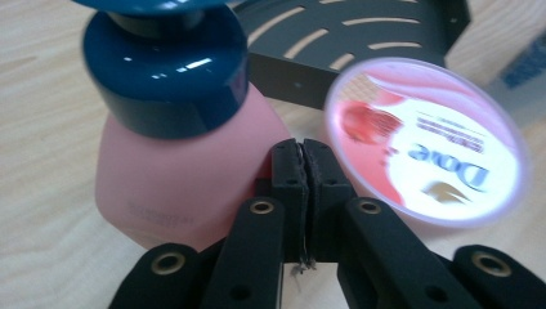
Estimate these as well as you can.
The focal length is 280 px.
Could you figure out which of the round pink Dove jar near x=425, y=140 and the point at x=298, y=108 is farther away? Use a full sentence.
Seen from the camera, of the round pink Dove jar near x=425, y=140 and the point at x=298, y=108 the further one is the point at x=298, y=108.
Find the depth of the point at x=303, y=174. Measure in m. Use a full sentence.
The distance between the camera and the point at x=303, y=174 comes out to 0.088 m.
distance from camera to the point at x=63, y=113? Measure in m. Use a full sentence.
Relative to the camera, the point at x=63, y=113 sits at a depth of 0.203 m.
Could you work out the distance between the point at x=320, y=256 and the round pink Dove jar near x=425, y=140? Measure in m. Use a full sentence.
Taking depth into account, the point at x=320, y=256 and the round pink Dove jar near x=425, y=140 are 0.084 m apart.
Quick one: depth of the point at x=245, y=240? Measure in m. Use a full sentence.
The range from the camera to the point at x=245, y=240 is 0.061 m.
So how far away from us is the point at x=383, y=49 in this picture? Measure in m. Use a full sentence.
In camera coordinates, the point at x=383, y=49 has a depth of 0.270 m.
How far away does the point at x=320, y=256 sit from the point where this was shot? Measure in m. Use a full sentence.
The camera is separated from the point at x=320, y=256 by 0.082 m.
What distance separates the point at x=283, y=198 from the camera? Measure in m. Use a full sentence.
From the lens, the point at x=283, y=198 is about 0.079 m away.
